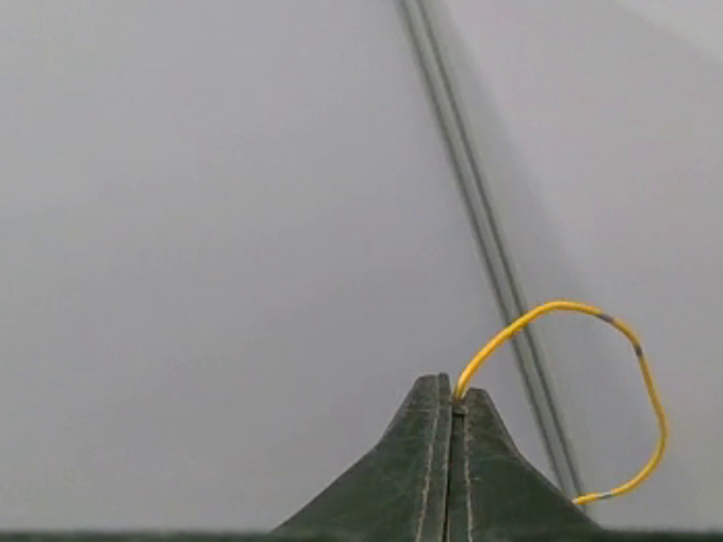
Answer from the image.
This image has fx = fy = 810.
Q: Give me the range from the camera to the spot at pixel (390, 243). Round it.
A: 98 cm
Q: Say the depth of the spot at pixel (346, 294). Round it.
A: 95 cm
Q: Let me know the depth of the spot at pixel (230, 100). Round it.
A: 88 cm
